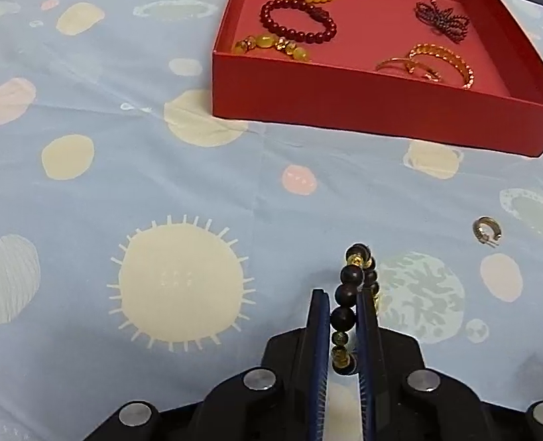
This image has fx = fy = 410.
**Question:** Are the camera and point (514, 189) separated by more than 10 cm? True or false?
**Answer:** true

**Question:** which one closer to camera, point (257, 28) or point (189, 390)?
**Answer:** point (189, 390)

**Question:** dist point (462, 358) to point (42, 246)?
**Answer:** about 21.7 cm

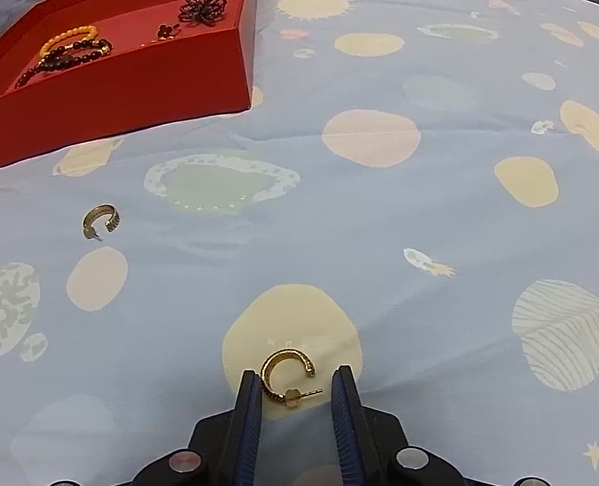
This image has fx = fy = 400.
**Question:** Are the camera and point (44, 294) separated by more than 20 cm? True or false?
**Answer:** false

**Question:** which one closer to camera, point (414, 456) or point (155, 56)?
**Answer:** point (414, 456)

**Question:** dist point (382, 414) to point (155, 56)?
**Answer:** about 18.3 cm

